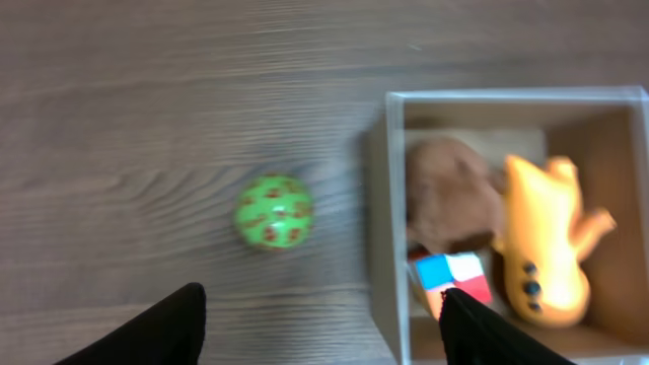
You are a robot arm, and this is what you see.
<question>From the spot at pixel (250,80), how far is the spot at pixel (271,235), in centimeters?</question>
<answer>approximately 16.2 cm</answer>
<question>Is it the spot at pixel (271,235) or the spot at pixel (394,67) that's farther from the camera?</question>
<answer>the spot at pixel (394,67)</answer>
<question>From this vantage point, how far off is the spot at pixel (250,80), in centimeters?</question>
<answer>approximately 32.5 cm</answer>
